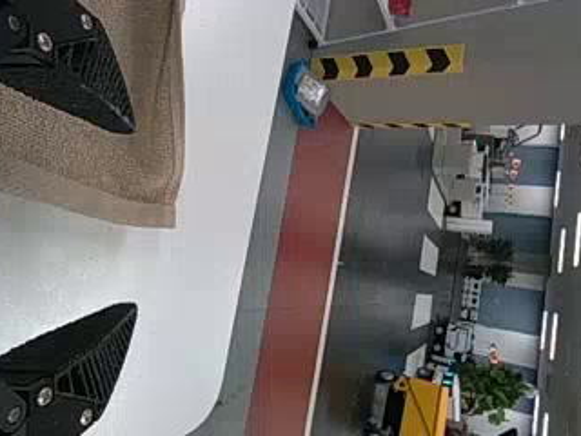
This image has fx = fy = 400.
> Tell me the distance from the viewpoint to the spot at pixel column 369, row 344. Give it in m. Number only.
4.04
> If you measured straight from the spot at pixel column 345, row 80 to the spot at pixel column 282, row 213 with a ruler, what would you get (m)? Number only.
0.83
> Camera-to-spot at pixel column 532, row 153 range (m)? Number only.
13.17
> Is the spot at pixel column 345, row 80 further back in the scene than the spot at pixel column 422, row 340? (Y/N)
N
